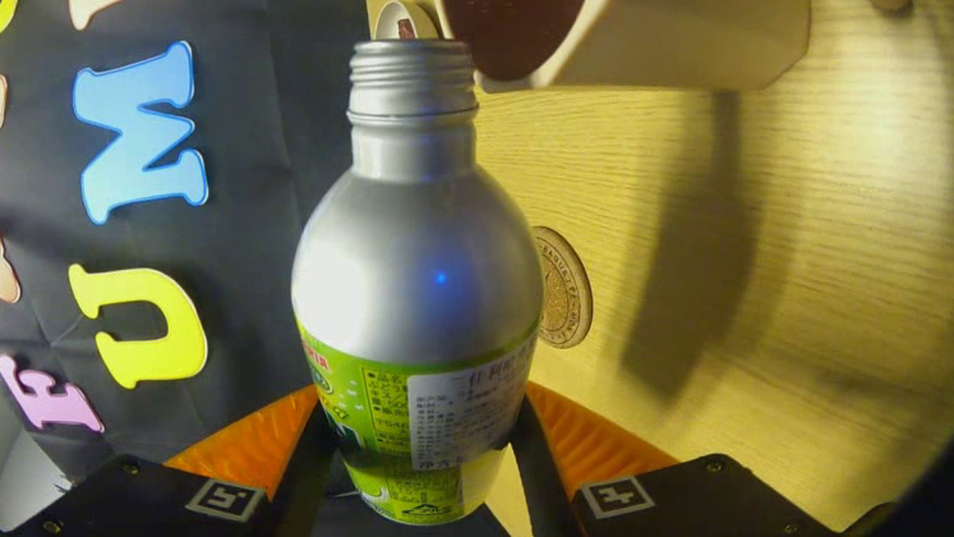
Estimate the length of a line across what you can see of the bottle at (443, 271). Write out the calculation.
Real span ≈ 5.7 cm
Endpoints: (295, 315), (534, 245)
Span in the image = √((534 - 295)² + (315 - 245)²) = 249 px
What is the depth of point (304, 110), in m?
0.694
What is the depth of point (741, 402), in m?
0.151
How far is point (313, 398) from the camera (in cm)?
12.7
